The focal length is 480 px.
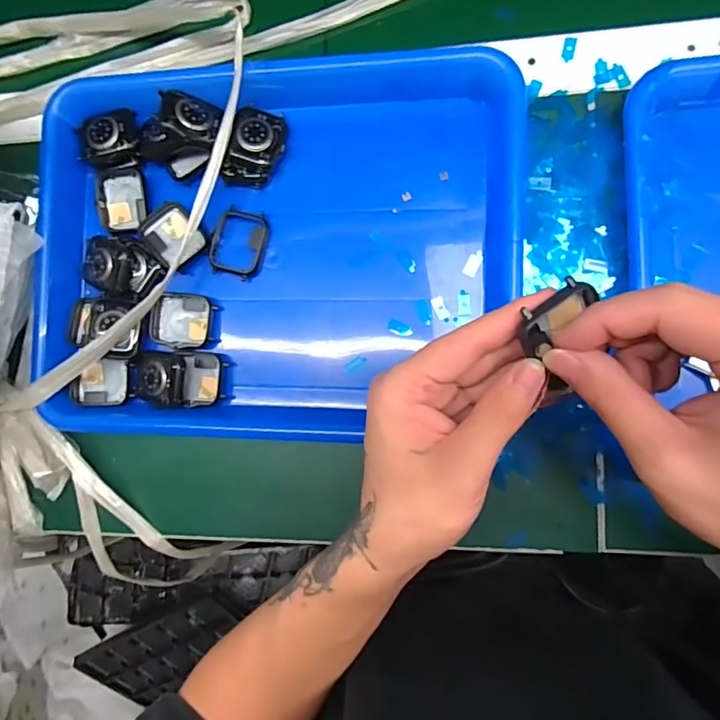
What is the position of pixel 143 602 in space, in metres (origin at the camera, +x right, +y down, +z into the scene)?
(-0.361, 0.404, 0.804)

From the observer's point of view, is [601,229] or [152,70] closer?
[601,229]

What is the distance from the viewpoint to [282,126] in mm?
337

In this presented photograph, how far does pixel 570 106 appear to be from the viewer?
31.7 cm

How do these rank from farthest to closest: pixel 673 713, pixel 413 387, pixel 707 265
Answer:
1. pixel 707 265
2. pixel 673 713
3. pixel 413 387

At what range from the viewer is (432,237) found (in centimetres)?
32.6

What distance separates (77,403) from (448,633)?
0.31 metres

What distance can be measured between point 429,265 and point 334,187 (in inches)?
3.40

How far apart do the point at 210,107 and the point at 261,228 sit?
0.09m

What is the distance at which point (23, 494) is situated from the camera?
1.182 ft

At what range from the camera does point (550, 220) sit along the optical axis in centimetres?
31.7

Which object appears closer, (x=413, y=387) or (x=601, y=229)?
(x=413, y=387)

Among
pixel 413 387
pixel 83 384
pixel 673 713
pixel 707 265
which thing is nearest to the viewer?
pixel 413 387

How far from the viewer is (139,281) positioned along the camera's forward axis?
1.130ft

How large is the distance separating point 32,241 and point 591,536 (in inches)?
16.88

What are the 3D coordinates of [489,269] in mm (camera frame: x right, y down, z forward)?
(85, -60, 316)

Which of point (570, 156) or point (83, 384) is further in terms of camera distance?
point (83, 384)

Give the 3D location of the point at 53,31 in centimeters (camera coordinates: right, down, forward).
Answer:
(-23.8, -25.5, 37.4)

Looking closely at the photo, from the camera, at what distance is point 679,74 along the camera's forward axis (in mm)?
283

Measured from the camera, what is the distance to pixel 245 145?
32.7 centimetres

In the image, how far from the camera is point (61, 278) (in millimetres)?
349

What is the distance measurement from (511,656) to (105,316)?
0.36 m

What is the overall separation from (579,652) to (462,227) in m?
0.29
